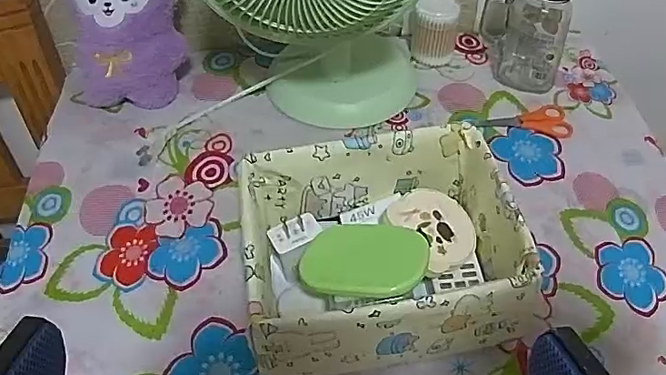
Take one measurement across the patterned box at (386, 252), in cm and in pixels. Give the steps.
Physical size ≈ 17.5 cm
Edge pixels: (367, 135), (405, 361)
Size in pixels = √((405 − 367)² + (361 − 135)²) = 229 px
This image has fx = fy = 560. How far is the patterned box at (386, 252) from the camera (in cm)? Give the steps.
Distance from the camera = focal length × physical size / size in pixels = 560 × 17.5 / 229 = 42.8 cm
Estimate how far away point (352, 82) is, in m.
0.613
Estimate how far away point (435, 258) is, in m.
0.411
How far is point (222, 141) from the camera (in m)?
0.590
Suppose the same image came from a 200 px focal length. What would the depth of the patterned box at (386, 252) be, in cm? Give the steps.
Distance from the camera = focal length × physical size / size in pixels = 200 × 17.5 / 229 = 15.3 cm
